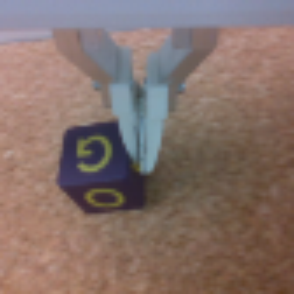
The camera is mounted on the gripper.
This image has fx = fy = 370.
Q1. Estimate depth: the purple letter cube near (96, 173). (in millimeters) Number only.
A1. 238

